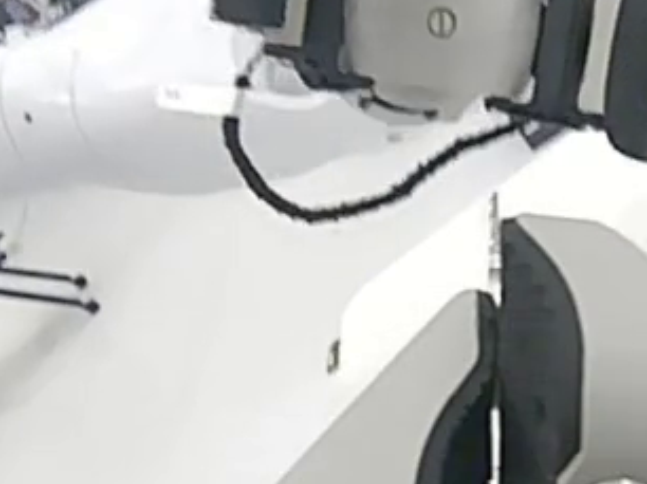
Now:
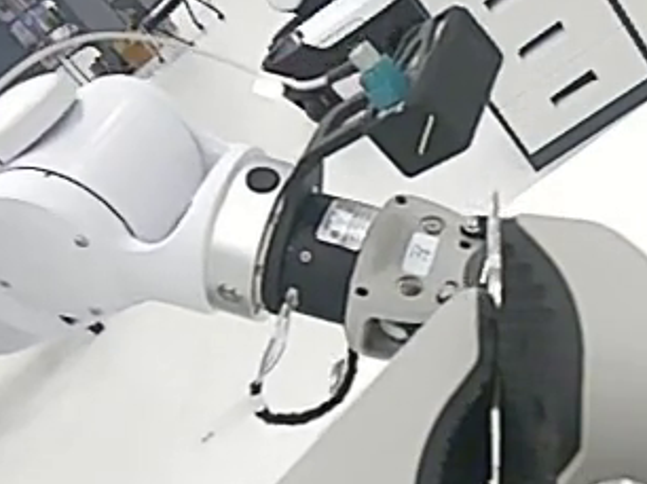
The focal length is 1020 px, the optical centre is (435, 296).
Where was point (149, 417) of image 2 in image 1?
[145, 397]
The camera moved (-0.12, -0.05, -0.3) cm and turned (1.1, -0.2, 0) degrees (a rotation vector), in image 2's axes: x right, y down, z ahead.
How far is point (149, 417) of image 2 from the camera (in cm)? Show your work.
Match in image 1: (145, 397)
Lens distortion: small
With the camera's turn undone = (145, 397) rotated by (-1.1, 0.2, 0) degrees = (148, 417)
Shift in x = 148 - 149 = -1 px, too small to triangulate
Depth by eye ≈ 302.6 cm
